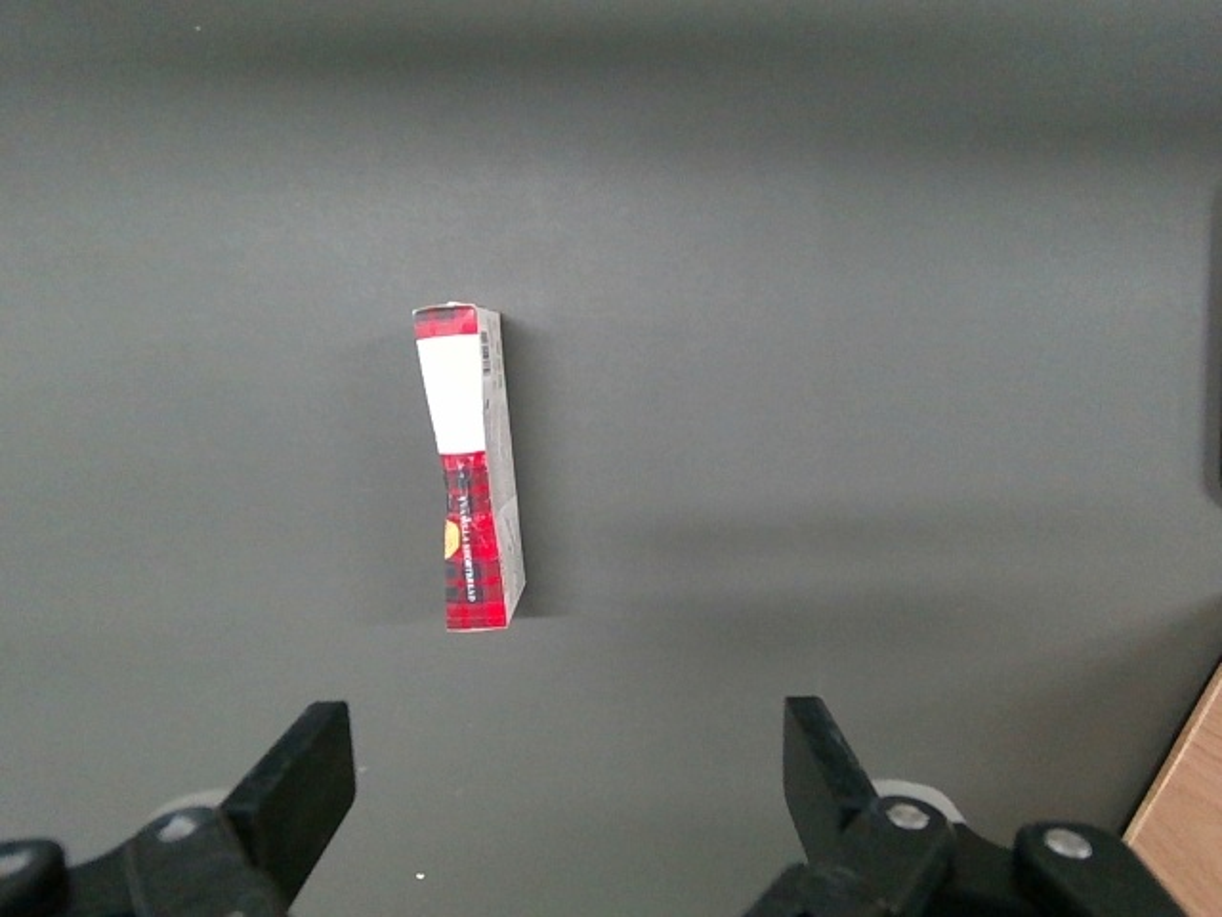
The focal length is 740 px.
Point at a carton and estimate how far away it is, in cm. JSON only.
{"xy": [470, 469], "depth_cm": 49.1}
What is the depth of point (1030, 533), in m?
0.546
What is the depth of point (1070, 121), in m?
0.496
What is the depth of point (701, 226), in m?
0.508
